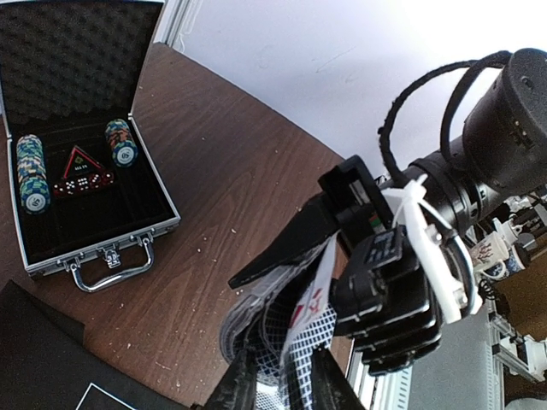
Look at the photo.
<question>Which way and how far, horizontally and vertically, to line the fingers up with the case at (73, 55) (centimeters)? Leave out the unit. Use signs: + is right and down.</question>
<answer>[-26.5, -15.7]</answer>
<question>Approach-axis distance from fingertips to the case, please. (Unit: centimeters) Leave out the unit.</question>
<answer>24.8</answer>
